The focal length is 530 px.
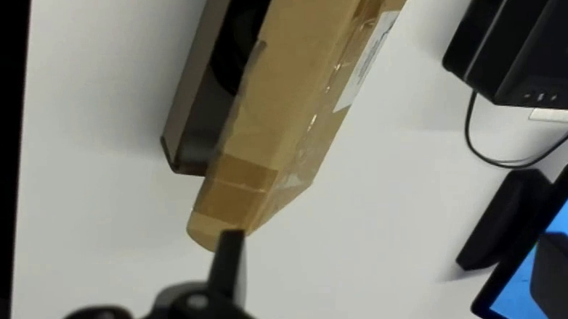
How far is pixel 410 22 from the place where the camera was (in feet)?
1.578

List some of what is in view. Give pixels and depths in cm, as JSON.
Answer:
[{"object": "box", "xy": [291, 72], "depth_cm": 33.1}]

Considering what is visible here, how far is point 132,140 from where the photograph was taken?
42.9 centimetres

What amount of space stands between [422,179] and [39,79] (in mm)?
410

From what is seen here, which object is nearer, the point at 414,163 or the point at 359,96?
the point at 359,96

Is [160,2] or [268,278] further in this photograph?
[268,278]

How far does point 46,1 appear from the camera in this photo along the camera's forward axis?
0.347 meters

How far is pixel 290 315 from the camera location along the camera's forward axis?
67.1 cm

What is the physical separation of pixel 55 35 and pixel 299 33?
0.166 meters

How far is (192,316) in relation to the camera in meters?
0.109

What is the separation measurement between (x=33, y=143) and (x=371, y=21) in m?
0.260

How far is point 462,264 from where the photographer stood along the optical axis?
2.392 feet

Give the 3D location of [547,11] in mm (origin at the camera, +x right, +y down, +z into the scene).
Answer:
(215, -120, 442)

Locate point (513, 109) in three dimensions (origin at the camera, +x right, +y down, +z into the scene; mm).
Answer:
(255, -55, 596)

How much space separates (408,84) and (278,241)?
0.702ft

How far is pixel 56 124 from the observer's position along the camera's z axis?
39.6 cm

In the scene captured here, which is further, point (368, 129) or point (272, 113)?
point (368, 129)

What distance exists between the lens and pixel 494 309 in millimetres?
689
